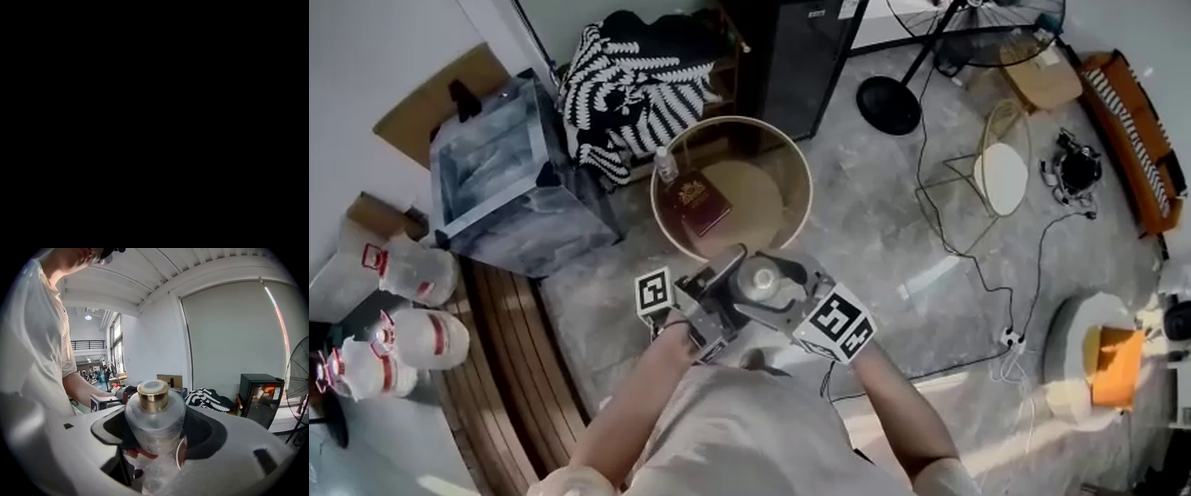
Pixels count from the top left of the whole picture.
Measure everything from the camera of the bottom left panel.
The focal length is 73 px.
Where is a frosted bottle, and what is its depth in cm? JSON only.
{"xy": [156, 420], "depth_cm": 6.3}
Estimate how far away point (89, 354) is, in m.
4.980
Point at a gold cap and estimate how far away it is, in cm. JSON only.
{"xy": [153, 396], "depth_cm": 5.9}
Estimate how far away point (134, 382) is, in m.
2.244
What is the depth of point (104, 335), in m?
5.711
